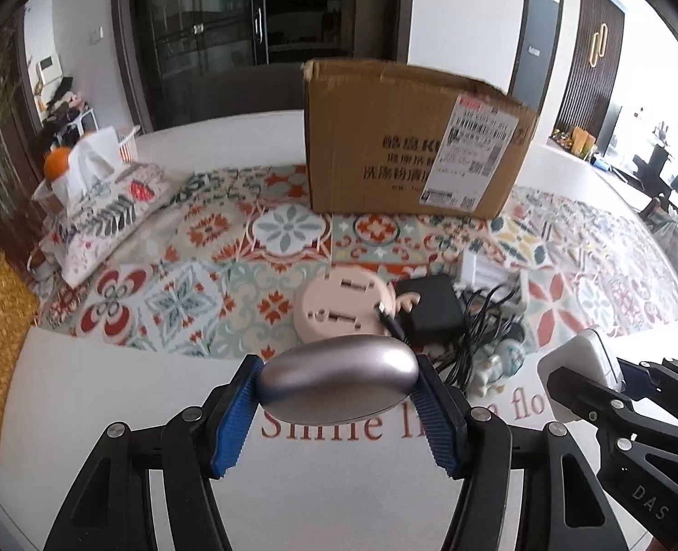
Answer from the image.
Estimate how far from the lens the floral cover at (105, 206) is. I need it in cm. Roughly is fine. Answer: 24 cm
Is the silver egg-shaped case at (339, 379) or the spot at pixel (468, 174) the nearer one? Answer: the silver egg-shaped case at (339, 379)
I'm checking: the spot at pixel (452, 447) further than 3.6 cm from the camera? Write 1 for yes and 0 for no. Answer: 1
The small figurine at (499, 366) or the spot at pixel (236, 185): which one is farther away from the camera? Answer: the spot at pixel (236, 185)
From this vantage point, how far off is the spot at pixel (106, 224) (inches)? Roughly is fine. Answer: 10 in
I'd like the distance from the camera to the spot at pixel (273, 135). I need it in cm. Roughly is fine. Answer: 47 cm
